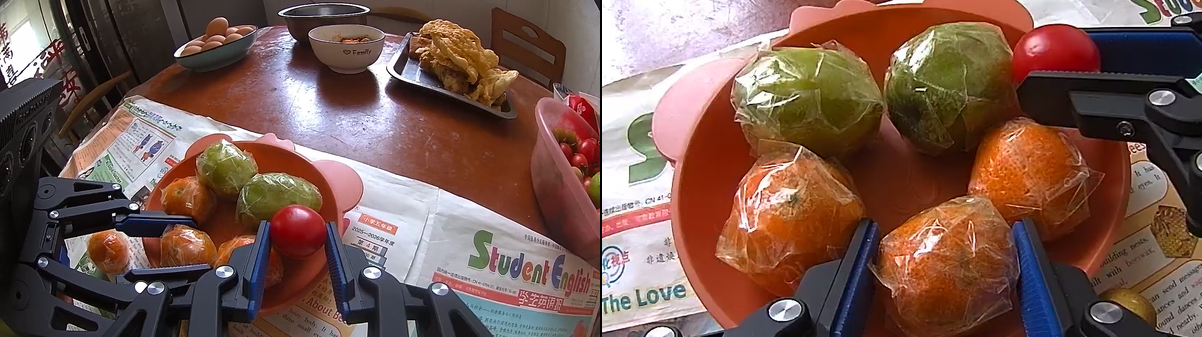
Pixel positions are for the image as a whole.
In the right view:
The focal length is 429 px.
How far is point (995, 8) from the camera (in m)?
0.181
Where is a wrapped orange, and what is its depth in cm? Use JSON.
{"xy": [944, 270], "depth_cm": 10.0}
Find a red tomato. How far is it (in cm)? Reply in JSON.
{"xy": [1055, 52], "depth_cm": 13.4}
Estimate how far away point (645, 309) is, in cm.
11.3
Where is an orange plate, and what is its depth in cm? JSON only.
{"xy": [702, 187], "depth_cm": 12.1}
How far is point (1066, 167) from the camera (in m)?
0.123
